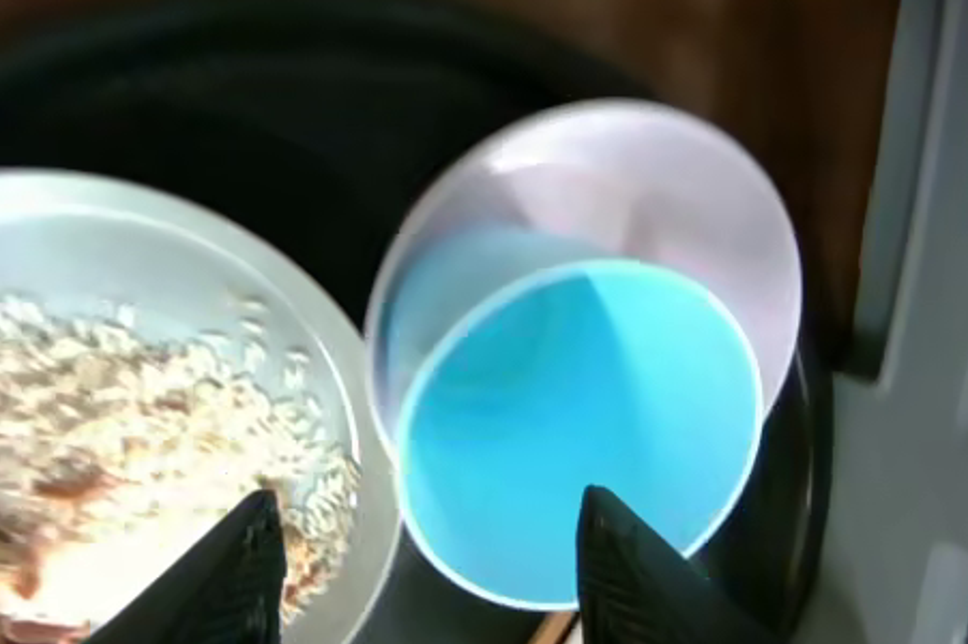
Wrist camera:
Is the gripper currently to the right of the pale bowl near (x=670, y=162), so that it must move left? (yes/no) no
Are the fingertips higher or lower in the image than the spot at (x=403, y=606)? higher
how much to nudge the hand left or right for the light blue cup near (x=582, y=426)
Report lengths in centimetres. 4.0 centimetres to the right
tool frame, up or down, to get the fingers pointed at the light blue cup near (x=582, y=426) down
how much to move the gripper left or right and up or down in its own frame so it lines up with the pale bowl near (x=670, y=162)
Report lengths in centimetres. 6.1 centimetres to the right, then 2.0 centimetres up
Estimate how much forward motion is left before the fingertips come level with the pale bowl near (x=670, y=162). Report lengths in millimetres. about 103 millimetres
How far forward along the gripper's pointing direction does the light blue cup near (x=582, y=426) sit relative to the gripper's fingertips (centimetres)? about 7.9 centimetres
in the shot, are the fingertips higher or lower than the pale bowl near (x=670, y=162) lower
